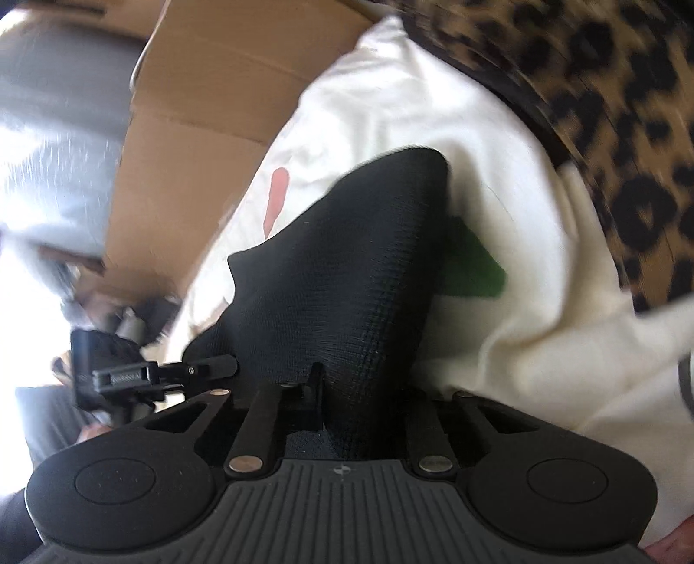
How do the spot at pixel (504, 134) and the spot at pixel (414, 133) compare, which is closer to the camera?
The spot at pixel (504, 134).

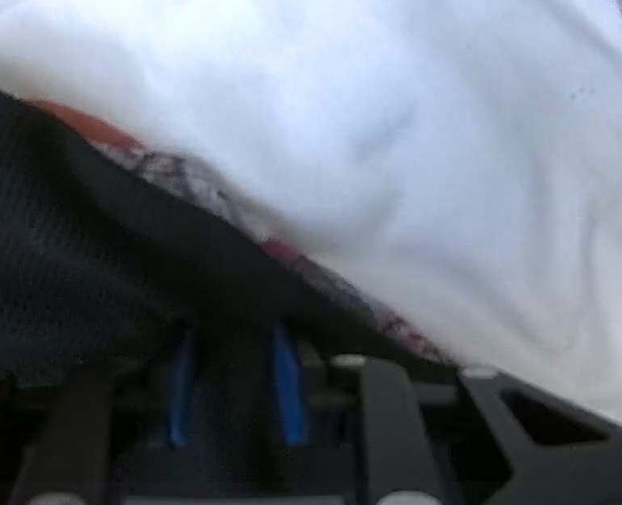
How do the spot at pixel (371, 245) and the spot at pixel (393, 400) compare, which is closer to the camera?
The spot at pixel (393, 400).

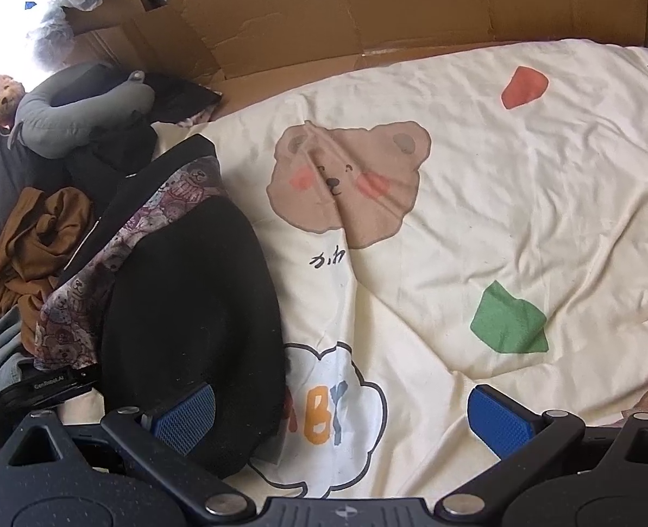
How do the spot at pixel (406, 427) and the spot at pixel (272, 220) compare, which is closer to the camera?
The spot at pixel (406, 427).

